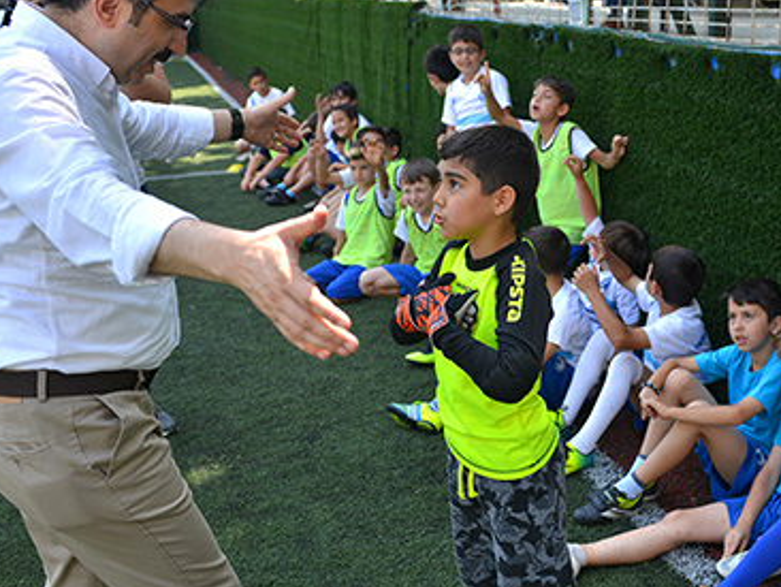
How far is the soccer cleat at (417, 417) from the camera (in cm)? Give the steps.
Endpoints: (390, 417), (440, 416)
Real size ≈ 24.4 cm
Size in pixels = √((440 − 390)² + (417 − 416)²) = 50 px
Focal length ≈ 970 px
Depth = focal length × real size ÷ size in pixels = 970 × 24.4 ÷ 50 = 473.4 cm
